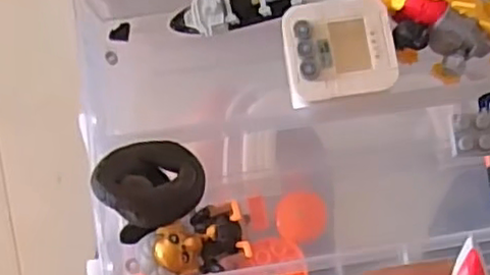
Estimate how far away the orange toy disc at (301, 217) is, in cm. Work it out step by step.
Endpoints: (301, 190), (301, 244)
Actual size ≈ 2.5 cm
Apparent size = 244 - 190 = 54 px
Focal length ≈ 660 px
Depth = focal length × actual size / apparent size = 660 × 2.5 / 54 = 30.6 cm
